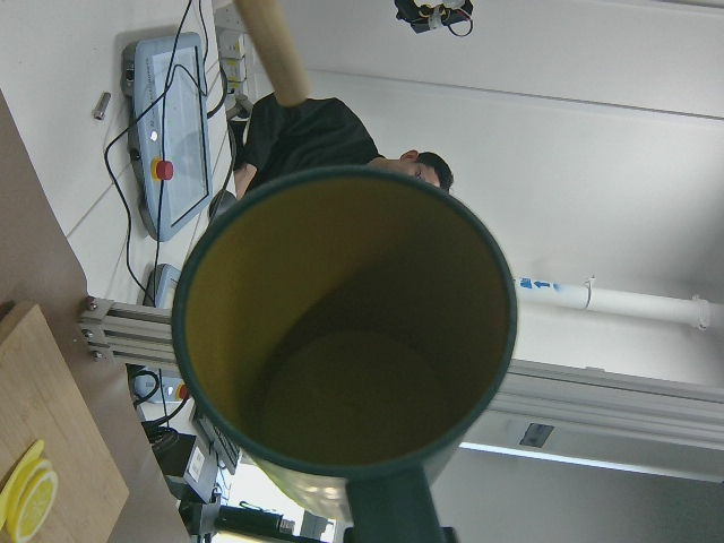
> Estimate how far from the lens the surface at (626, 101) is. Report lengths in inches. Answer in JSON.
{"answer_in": 88.3}
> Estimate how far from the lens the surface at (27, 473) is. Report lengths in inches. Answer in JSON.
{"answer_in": 16.5}
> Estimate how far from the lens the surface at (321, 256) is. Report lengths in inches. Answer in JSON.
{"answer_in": 6.2}
